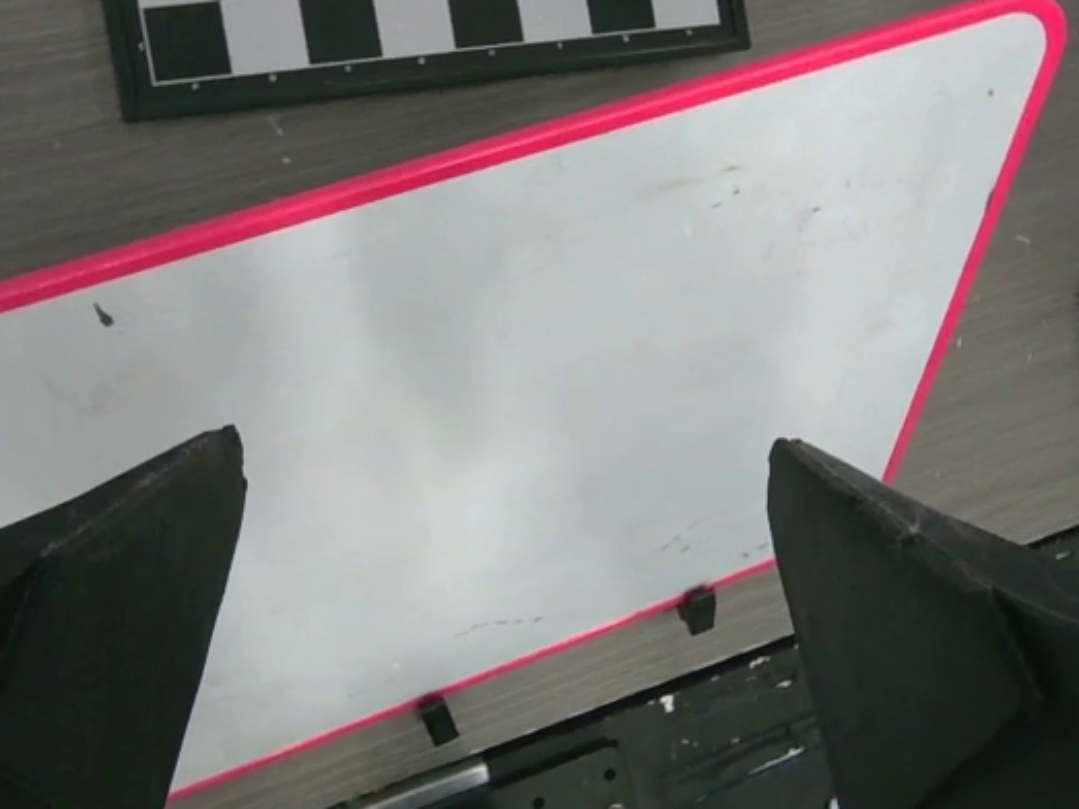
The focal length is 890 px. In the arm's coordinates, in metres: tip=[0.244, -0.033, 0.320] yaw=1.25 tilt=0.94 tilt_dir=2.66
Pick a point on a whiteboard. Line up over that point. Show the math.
Whiteboard: pixel (508, 337)
Spot straight below the gripper: (423, 420)
Gap right in the image ≈ 0.023 m
Gap up in the image ≈ 0.025 m
Image right, in the arm's axes = (cos(yaw), sin(yaw)) = (cos(1.25), sin(1.25)) = (0.315, 0.949)
Image up, in the arm's axes = (-sin(yaw), cos(yaw)) = (-0.949, 0.315)
Move = gap right * image right + gap up * image up = 0.023 * (0.315, 0.949) + 0.025 * (-0.949, 0.315) = (-0.016, 0.030) m
Target = tip + move = (0.244, -0.033) + (-0.016, 0.030) = (0.228, -0.003) m
Length of the move = sqrt((-0.016)^2 + 0.030^2) = 0.034 m
Lined up before moving (within 0.02 m)? 0.034 >= 0.02, so no
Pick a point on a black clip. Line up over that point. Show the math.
Black clip: pixel (696, 609)
Spot straight below the gripper: (423, 420)
Gap right in the image ≈ 0.152 m
Gap up in the image ≈ -0.102 m
Image right, in the arm's axes = (cos(yaw), sin(yaw)) = (cos(1.25), sin(1.25)) = (0.315, 0.949)
Image up, in the arm's axes = (-sin(yaw), cos(yaw)) = (-0.949, 0.315)
Move = gap right * image right + gap up * image up = 0.152 * (0.315, 0.949) + (-0.102) * (-0.949, 0.315) = (0.145, 0.112) m
Target = tip + move = (0.244, -0.033) + (0.145, 0.112) = (0.389, 0.079) m
Length of the move = sqrt(0.145^2 + 0.112^2) = 0.183 m
Lined up before moving (within 0.02 m)? 0.183 >= 0.02, so no
